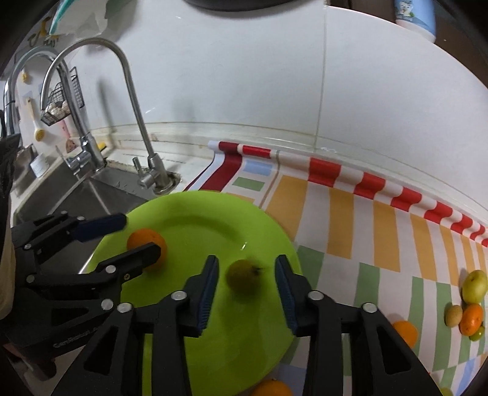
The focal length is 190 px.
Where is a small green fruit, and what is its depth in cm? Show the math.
Location: (243, 278)
Edges: (225, 274), (260, 278)
Size in the image = √((260 − 225)² + (278 − 274)²) = 35 px
True size ≈ 2.9 cm
Depth = focal length × true size / size in the image = 190 × 2.9 / 35 = 15.7 cm
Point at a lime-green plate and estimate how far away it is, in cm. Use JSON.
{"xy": [246, 337], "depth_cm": 11.7}
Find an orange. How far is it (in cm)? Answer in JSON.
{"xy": [141, 237], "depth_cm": 15.3}
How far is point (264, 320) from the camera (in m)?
0.124
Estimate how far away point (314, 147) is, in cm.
23.9
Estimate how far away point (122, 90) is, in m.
0.285
